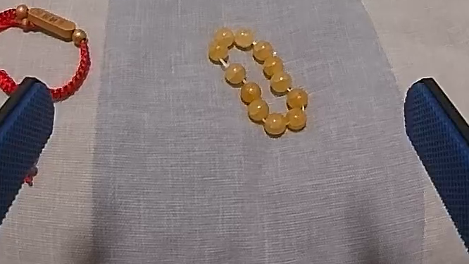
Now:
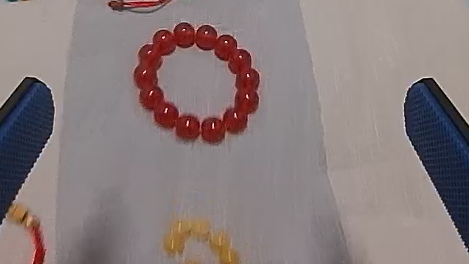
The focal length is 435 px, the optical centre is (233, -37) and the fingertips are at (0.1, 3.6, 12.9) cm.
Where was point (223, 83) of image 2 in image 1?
out of view
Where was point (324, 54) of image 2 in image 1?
out of view
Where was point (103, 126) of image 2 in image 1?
out of view
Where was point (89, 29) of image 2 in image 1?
out of view
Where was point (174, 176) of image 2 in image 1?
out of view
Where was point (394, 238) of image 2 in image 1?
[433, 56]
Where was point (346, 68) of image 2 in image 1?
out of view
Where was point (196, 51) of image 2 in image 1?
out of view
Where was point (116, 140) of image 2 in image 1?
out of view
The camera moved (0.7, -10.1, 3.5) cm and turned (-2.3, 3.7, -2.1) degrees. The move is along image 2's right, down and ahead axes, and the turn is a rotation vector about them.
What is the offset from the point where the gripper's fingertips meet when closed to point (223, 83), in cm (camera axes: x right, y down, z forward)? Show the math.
Match in image 1: out of view, so can't triangulate
Depth ≈ 24.4 cm
Right of the camera ≈ -0.6 cm
Down from the camera ≈ 6.9 cm
Offset = (right, down, depth) - fingertips = (-0.6, 6.9, 24.4) - (0.1, 3.6, 12.9) = (-0.7, 3.3, 11.5) cm
Between the fingers? no
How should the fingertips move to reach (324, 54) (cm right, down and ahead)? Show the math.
Match in image 1: out of view, so can't triangulate
Depth ≈ 26.6 cm
Right of the camera ≈ 5.7 cm
Down from the camera ≈ 5.7 cm
Offset = (right, down, depth) - fingertips = (5.7, 5.7, 26.6) - (0.1, 3.6, 12.9) = (5.6, 2.1, 13.7) cm
Between the fingers? no
